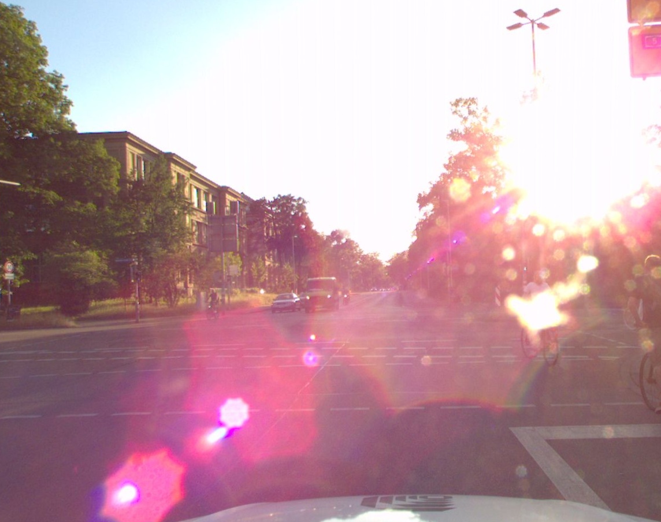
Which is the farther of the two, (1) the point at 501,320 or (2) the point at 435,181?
(2) the point at 435,181

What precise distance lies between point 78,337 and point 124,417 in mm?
16283

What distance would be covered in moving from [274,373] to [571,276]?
37341 millimetres

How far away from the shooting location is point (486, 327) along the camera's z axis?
18.7 meters

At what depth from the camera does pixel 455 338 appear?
1538cm

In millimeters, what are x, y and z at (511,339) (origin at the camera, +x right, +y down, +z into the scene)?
(4867, 2075, 14348)

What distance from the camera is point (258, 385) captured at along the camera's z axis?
29.7 ft

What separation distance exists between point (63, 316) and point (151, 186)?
51.1ft

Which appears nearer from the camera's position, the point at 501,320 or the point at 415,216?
the point at 501,320

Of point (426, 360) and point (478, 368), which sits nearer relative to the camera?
point (478, 368)

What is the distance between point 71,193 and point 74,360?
45452 mm

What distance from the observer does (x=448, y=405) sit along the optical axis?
690cm

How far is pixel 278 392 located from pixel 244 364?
12.4 feet

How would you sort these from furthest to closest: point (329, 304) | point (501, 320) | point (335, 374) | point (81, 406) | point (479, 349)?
point (329, 304)
point (501, 320)
point (479, 349)
point (335, 374)
point (81, 406)

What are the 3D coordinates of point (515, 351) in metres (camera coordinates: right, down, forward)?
(4.10, 1.98, 11.87)

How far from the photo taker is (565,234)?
39865mm

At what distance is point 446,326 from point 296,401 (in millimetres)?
12931

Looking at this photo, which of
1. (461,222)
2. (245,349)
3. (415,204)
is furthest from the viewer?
(415,204)

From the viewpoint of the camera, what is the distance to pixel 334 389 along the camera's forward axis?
27.5 ft

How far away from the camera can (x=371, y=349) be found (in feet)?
44.8

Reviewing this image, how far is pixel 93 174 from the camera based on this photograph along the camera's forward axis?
56.1 m

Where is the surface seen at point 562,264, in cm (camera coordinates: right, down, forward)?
(1734, 29, 3981)

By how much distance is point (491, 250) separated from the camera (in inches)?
1640
